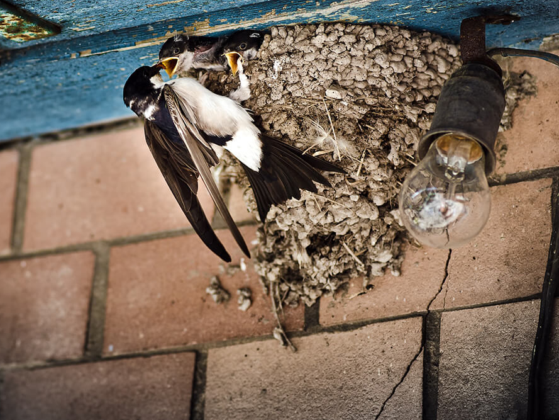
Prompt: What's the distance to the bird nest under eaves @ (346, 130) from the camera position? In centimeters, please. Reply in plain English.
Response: The estimated depth of the bird nest under eaves @ (346, 130) from the camera is 81.1 cm.

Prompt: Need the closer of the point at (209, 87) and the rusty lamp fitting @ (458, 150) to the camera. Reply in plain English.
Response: Checking the point at (209, 87) against the rusty lamp fitting @ (458, 150), the one with less depth is the rusty lamp fitting @ (458, 150).

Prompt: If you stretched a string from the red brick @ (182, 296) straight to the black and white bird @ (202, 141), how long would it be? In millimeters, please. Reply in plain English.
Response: Going straight from the red brick @ (182, 296) to the black and white bird @ (202, 141) covers 149 mm.

